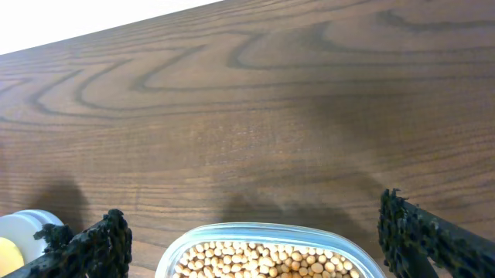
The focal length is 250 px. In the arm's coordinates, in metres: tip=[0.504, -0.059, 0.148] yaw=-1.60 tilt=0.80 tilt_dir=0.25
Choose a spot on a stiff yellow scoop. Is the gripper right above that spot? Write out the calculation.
Stiff yellow scoop: pixel (12, 266)
Spot straight below the gripper: (279, 227)
Gap right in the picture ~ -0.271 m
Gap up in the picture ~ -0.041 m
Picture right, in the arm's axes = (cos(yaw), sin(yaw)) = (cos(-1.60), sin(-1.60)) = (-0.029, -1.000)
Picture up, in the arm's axes = (-sin(yaw), cos(yaw)) = (1.000, -0.029)
Move = gap right * picture right + gap up * picture up = -0.271 * (-0.029, -1.000) + (-0.041) * (1.000, -0.029) = (-0.033, 0.272) m
New position = tip + move = (0.504, -0.059) + (-0.033, 0.272) = (0.471, 0.213) m
Length of the move = sqrt((-0.033)**2 + 0.272**2) = 0.274 m
Lined up (within 0.02 m)? 0.274 >= 0.02, so no
